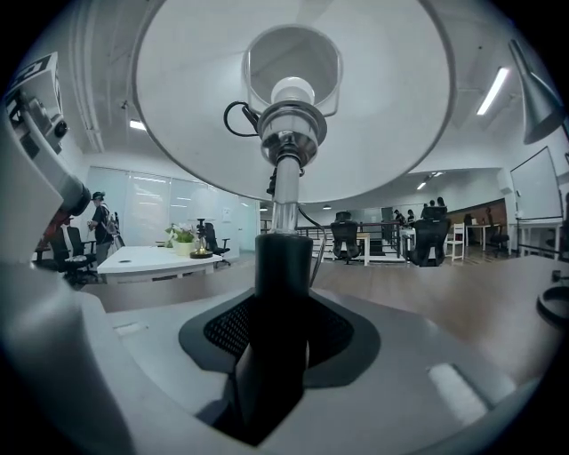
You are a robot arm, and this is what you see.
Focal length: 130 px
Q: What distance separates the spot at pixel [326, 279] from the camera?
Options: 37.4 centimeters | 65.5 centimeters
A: 37.4 centimeters
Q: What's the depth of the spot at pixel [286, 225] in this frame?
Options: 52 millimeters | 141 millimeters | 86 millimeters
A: 86 millimeters
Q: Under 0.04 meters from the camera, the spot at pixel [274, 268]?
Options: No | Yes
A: No
